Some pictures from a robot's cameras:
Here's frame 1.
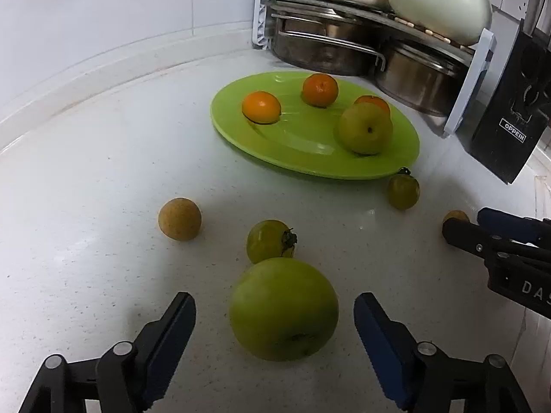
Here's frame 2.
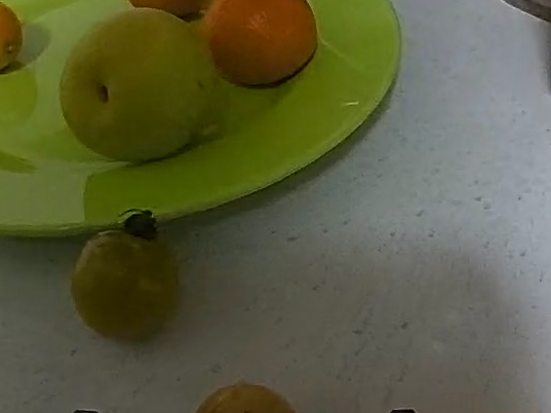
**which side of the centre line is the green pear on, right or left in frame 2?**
left

